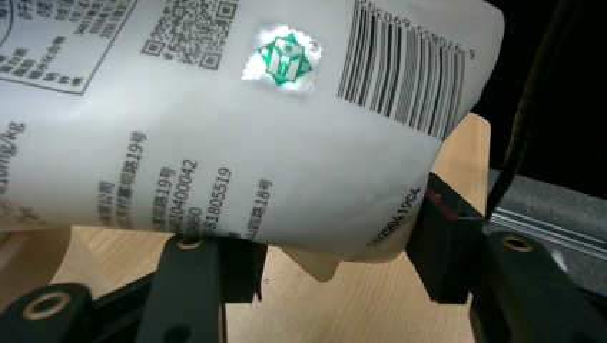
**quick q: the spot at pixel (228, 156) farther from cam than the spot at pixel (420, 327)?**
no

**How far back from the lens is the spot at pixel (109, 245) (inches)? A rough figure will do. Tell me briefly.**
Depth: 8 in.

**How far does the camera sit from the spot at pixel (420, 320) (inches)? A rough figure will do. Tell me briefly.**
It's about 6 in away.

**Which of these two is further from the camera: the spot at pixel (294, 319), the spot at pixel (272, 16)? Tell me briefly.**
The spot at pixel (294, 319), it's more distant.

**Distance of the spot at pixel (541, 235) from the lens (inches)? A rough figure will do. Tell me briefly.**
Close to 37 in.

